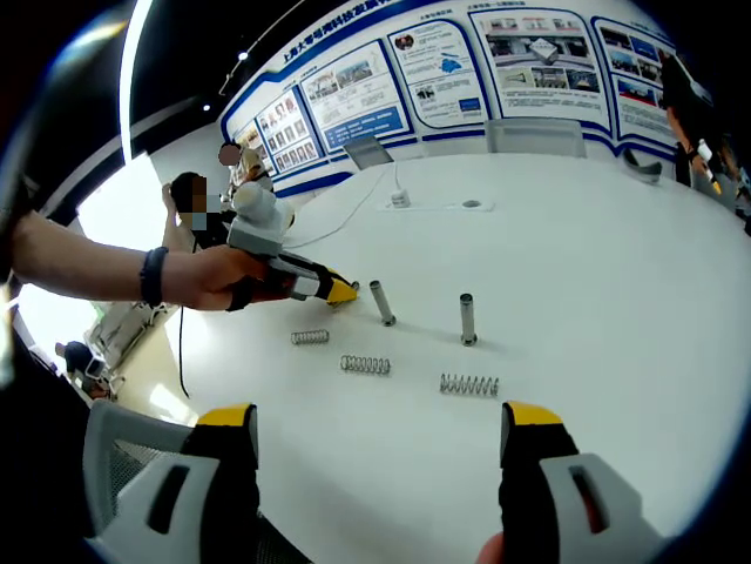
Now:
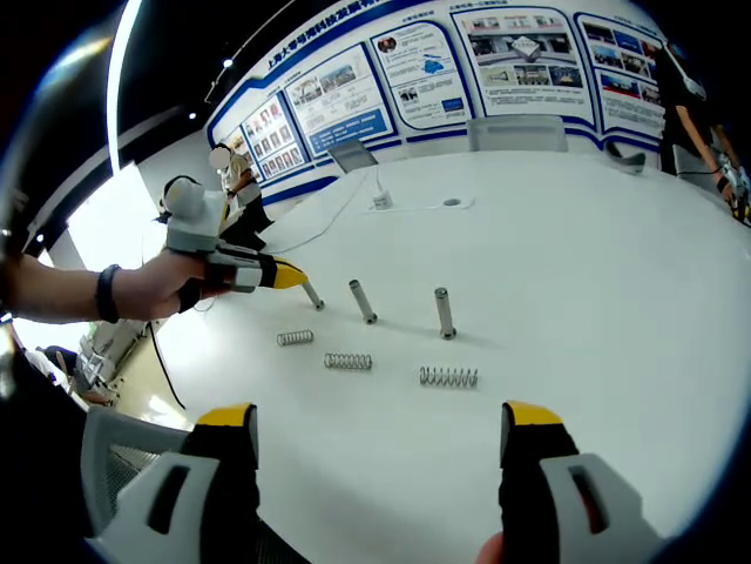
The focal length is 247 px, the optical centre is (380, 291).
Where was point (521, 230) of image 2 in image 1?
[541, 236]
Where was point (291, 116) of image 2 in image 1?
[306, 111]
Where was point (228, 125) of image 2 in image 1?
[242, 117]
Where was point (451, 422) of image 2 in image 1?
[470, 431]
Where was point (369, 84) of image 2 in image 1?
[385, 80]
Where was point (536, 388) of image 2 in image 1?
[555, 399]
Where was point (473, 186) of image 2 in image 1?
[492, 188]
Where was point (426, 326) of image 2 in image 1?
[446, 330]
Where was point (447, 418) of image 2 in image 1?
[466, 427]
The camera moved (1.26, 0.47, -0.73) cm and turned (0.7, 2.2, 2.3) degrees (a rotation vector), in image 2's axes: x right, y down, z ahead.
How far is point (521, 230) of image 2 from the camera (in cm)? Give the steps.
In image 1: (541, 236)
Lens distortion: too large to triangulate
Estimated depth ~ 33.8 cm
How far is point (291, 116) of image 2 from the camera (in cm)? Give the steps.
In image 1: (306, 111)
Lens distortion: too large to triangulate
Estimated depth ~ 226.3 cm
